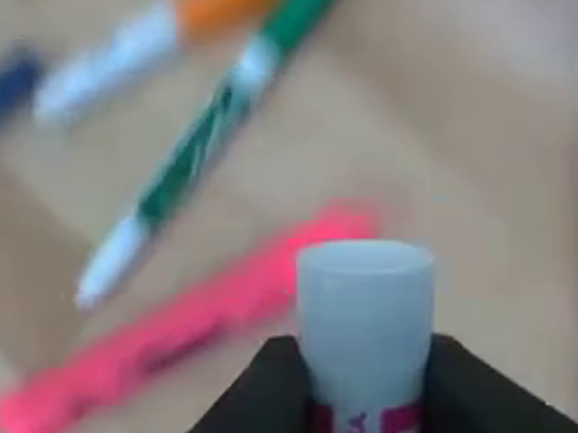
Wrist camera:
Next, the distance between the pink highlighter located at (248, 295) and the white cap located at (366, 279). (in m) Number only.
0.112

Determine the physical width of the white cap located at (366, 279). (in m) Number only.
0.017

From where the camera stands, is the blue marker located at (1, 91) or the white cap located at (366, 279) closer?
white cap

